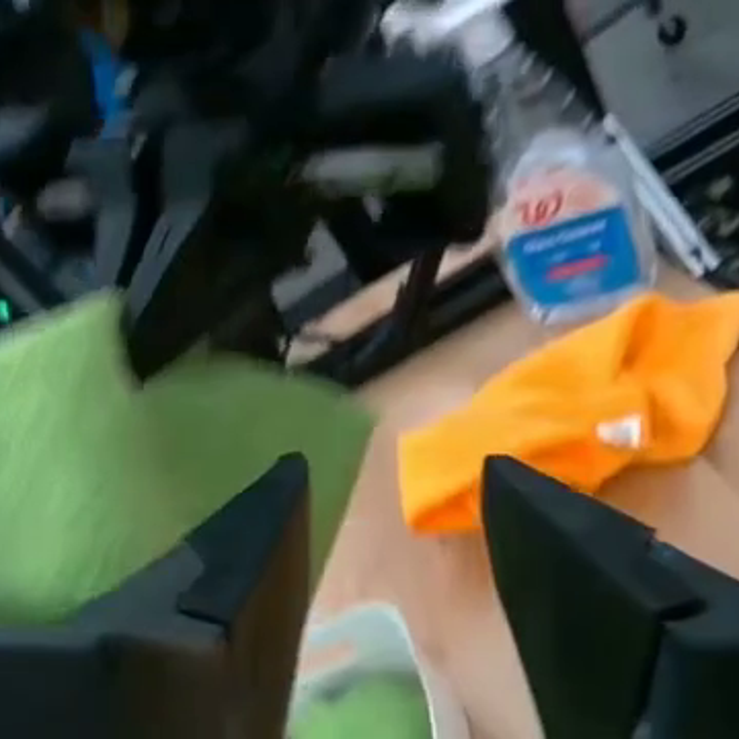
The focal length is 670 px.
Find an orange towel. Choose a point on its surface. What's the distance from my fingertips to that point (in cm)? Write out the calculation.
Where the fingertips would meet: pixel (407, 493), depth ≈ 11.0 cm
Orange towel: pixel (608, 401), depth ≈ 41.5 cm
Forward = object depth - fingertip depth = 41.5 - 11.0 = 30.5 cm
Right of the fingertips ≈ 15.4 cm
Down from the fingertips ≈ -0.4 cm
Distance = sqrt(forward^2 + right^2 + down^2) = sqrt(30.5^2 + 15.4^2 + (-0.4)^2) = 34.2 cm
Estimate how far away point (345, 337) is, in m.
0.733
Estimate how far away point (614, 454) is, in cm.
40.1
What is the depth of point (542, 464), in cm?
40.6
